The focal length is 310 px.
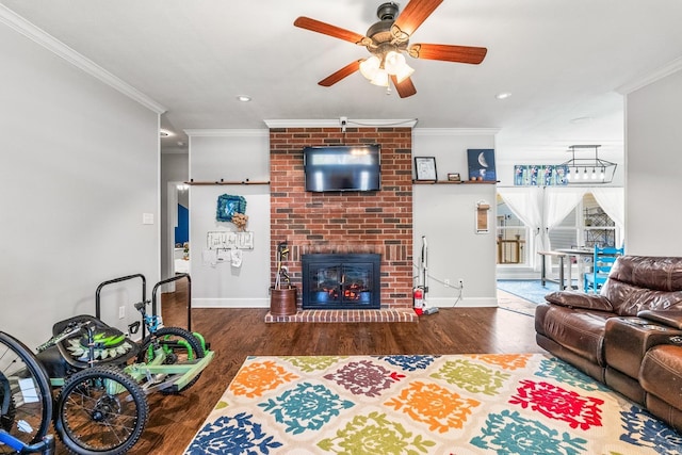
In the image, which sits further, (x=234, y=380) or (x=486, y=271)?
(x=486, y=271)

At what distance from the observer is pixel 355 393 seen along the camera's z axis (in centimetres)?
209

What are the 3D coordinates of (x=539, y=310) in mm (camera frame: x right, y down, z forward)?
(1747, 730, 2695)

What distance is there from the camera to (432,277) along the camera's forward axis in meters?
4.39

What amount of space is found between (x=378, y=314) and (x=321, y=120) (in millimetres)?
2561

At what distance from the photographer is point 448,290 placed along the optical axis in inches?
173

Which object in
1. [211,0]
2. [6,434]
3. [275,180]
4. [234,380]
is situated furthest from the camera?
[275,180]

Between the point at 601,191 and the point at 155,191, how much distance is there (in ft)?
26.7

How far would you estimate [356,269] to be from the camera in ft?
13.2

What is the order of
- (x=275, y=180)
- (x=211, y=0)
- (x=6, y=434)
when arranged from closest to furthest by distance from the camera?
(x=6, y=434) < (x=211, y=0) < (x=275, y=180)

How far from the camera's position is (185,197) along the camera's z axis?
24.7ft

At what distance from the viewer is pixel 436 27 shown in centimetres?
208

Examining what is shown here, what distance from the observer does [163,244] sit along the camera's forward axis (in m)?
5.25

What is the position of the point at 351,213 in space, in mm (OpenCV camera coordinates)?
(135, -185, 4098)

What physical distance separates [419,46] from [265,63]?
1.39 m

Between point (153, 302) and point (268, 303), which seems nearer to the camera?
point (153, 302)

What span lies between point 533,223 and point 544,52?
16.1ft

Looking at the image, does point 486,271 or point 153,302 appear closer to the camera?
point 153,302

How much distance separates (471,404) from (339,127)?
3.32 meters

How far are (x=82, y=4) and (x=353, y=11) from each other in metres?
1.66

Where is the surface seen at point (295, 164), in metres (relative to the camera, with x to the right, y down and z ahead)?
(-0.60, -0.83, 4.06)

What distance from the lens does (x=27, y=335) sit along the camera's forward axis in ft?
6.84

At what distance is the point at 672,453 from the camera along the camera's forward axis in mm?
1527
